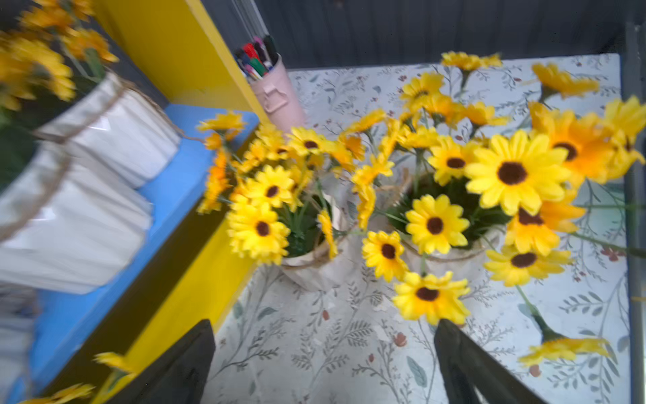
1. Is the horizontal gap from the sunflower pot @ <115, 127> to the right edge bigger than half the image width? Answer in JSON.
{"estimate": "yes"}
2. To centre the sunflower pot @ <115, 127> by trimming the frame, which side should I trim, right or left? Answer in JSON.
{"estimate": "right"}
